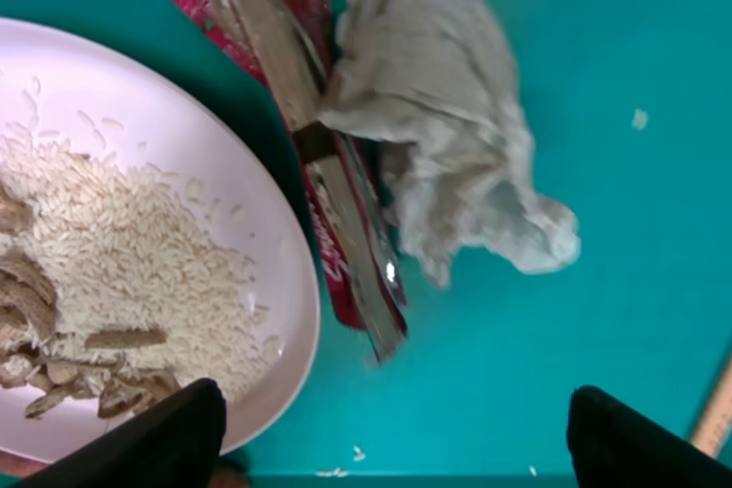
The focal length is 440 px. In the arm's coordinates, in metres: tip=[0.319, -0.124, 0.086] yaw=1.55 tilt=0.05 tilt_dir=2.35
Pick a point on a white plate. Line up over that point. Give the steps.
White plate: at (94, 81)
Going straight down, the gripper lands at: (390, 316)
Error right in the image ≈ -0.095 m
Error up in the image ≈ 0.060 m
Image right, in the arm's axes = (cos(yaw), sin(yaw)) = (cos(1.55), sin(1.55)) = (0.021, 1.000)
Image up, in the arm's axes = (-sin(yaw), cos(yaw)) = (-1.000, 0.021)
Move = error right · image right + error up · image up = -0.095 · (0.021, 1.000) + 0.060 · (-1.000, 0.021) = (-0.062, -0.094) m
Target = tip + move = (0.319, -0.124) + (-0.062, -0.094) = (0.257, -0.218) m
Length of the move = √((-0.062)² + (-0.094)²) = 0.113 m
Lined up before moving (within 0.02 m)? 0.113 ≥ 0.02, so no
